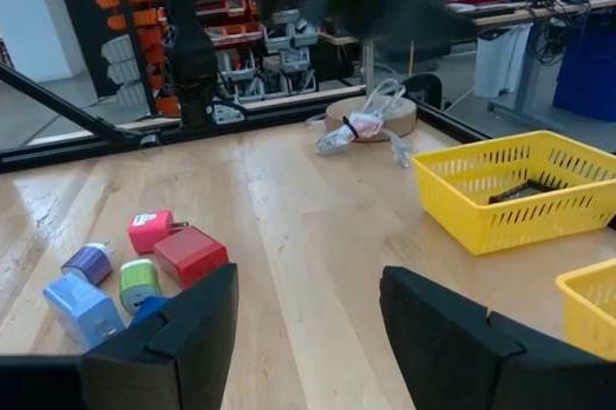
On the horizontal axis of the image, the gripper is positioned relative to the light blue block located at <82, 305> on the right.
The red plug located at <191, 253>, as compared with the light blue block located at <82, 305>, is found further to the right in the image.
